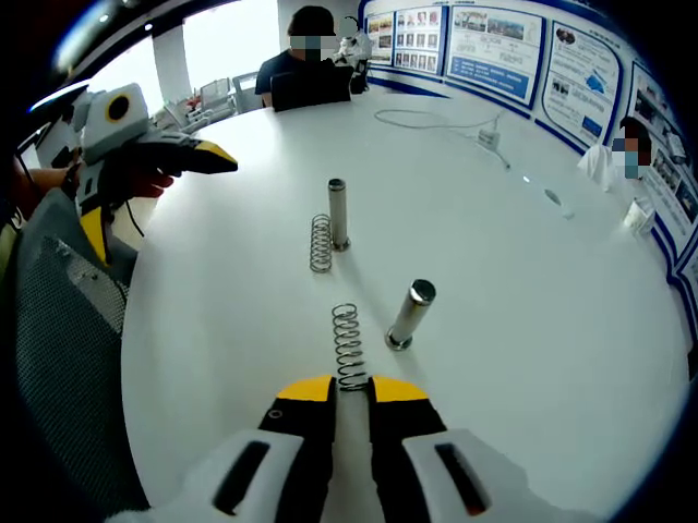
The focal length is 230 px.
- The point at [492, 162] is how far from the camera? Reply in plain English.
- Measured from the camera, the point at [492, 162] is 310 millimeters away.
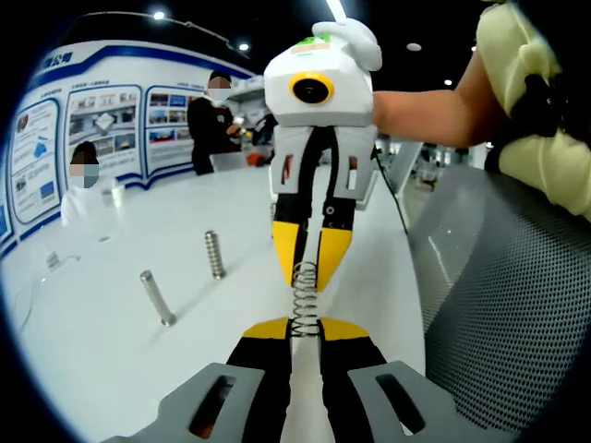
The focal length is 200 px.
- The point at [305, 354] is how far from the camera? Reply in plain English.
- Measured from the camera, the point at [305, 354] is 128 millimeters away.
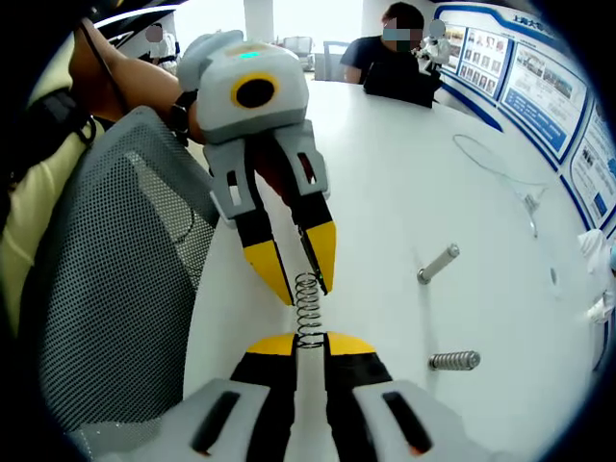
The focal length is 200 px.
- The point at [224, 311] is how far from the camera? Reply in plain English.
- Measured from the camera, the point at [224, 311] is 165 millimeters away.
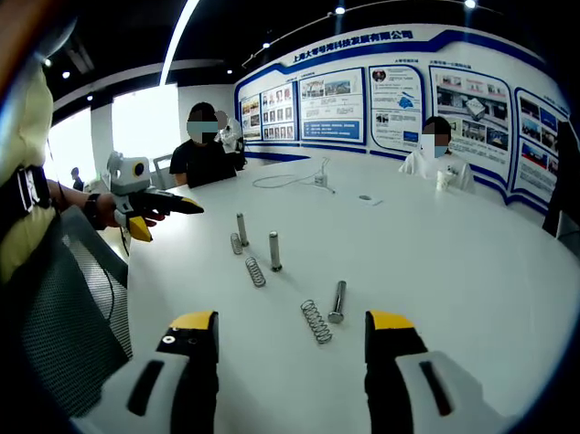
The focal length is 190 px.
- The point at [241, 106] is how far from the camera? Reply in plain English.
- Measured from the camera, the point at [241, 106] is 4010 millimeters away.
